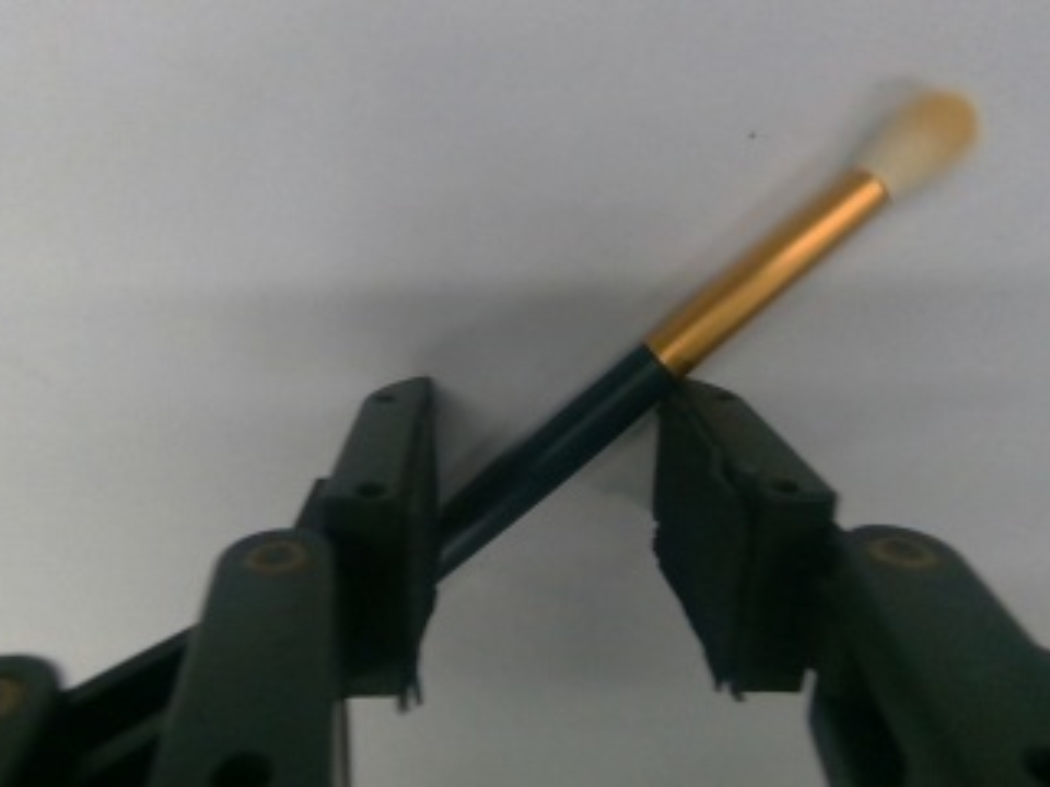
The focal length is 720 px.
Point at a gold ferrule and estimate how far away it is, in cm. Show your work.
Location: (782, 257)
Opposite edges: (659, 360), (875, 178)
Apparent size = √((875 − 659)² + (360 − 178)²) = 282 px
True size ≈ 3.8 cm
Depth = focal length × true size / apparent size = 720 × 3.8 / 282 = 9.7 cm
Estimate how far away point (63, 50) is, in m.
0.091
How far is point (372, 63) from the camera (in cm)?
9.2
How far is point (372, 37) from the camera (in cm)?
9.1
